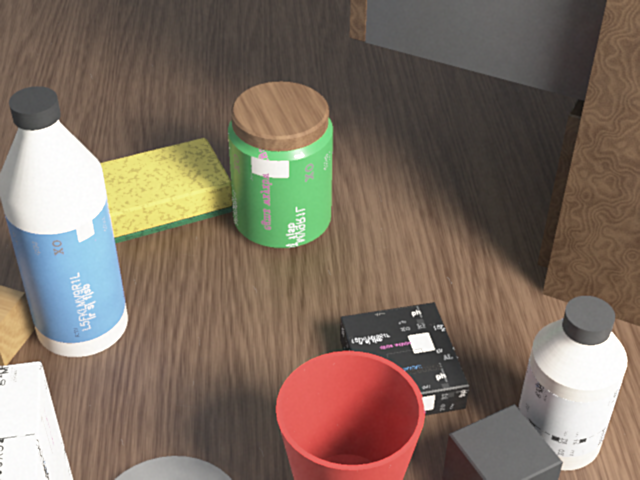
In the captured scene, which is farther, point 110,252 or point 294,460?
point 110,252

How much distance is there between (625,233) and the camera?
740 mm

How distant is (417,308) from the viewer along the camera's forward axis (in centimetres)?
76.4

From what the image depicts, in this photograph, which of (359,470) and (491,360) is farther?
(491,360)

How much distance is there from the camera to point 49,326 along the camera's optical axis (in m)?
0.744

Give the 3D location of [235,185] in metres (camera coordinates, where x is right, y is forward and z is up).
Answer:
(-0.068, 0.825, 0.044)

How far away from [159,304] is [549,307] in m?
0.304

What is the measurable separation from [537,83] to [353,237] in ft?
0.711

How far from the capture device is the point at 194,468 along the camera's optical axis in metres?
0.686

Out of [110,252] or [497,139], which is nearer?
[110,252]

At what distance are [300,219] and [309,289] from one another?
5.7 centimetres

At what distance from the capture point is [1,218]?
2.869ft

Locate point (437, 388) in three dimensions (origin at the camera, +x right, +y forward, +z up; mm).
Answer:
(81, 708, -102)

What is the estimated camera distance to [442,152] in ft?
3.102

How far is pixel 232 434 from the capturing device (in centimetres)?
71.2

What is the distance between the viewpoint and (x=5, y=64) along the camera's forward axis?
1.047 metres

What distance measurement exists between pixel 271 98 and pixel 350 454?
285 mm
